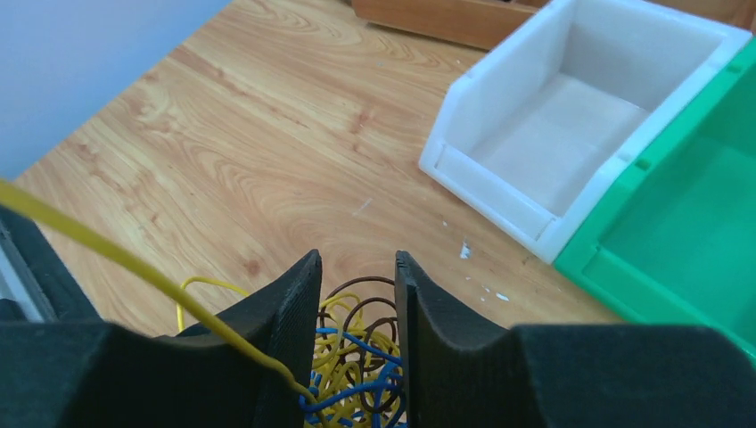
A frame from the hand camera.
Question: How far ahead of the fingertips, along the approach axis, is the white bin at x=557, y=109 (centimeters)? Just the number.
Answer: 20.0

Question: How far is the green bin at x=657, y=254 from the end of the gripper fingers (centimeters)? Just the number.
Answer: 22.3

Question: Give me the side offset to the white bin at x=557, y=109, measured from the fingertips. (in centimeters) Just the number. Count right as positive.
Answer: 16.4

